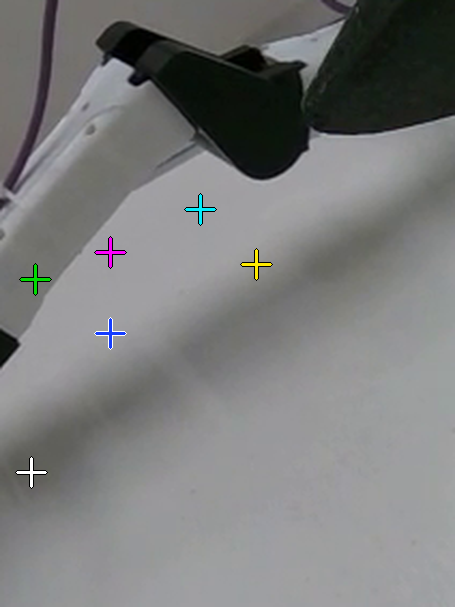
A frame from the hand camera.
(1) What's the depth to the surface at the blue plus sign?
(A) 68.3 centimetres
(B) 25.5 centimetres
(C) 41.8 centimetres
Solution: (A) 68.3 centimetres
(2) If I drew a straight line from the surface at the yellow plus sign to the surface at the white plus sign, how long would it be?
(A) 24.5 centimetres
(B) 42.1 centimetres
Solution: (A) 24.5 centimetres
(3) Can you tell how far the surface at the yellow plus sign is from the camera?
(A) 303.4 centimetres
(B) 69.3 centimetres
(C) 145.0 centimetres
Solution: (B) 69.3 centimetres
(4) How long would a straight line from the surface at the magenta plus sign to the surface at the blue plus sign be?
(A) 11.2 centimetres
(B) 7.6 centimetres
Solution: (A) 11.2 centimetres
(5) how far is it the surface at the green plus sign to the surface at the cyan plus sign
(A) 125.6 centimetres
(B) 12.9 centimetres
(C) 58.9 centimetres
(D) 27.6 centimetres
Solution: (D) 27.6 centimetres
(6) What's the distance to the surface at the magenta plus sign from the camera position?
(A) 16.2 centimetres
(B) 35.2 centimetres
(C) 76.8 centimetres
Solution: (C) 76.8 centimetres
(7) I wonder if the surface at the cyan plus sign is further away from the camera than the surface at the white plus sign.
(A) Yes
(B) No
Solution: (A) Yes
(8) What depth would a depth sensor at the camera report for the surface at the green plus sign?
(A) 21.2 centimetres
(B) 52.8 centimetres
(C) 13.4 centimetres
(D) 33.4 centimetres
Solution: (B) 52.8 centimetres
